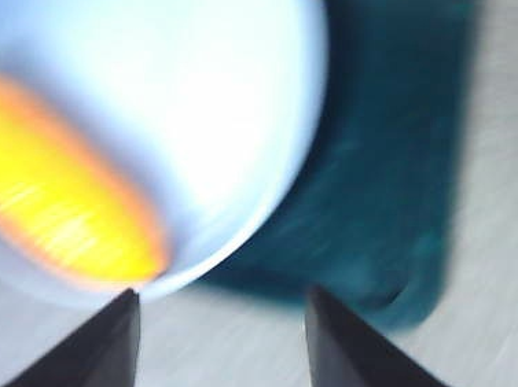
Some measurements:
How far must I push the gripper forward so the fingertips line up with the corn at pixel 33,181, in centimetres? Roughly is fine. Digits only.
13
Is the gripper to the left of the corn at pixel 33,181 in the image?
nope
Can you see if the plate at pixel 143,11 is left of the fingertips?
yep
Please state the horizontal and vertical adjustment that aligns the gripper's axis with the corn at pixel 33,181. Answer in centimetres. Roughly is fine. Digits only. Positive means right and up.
-8, -3
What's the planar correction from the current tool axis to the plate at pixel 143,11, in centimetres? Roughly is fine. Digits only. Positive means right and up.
-4, 3
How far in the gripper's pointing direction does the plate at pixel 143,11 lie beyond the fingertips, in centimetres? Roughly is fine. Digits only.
18
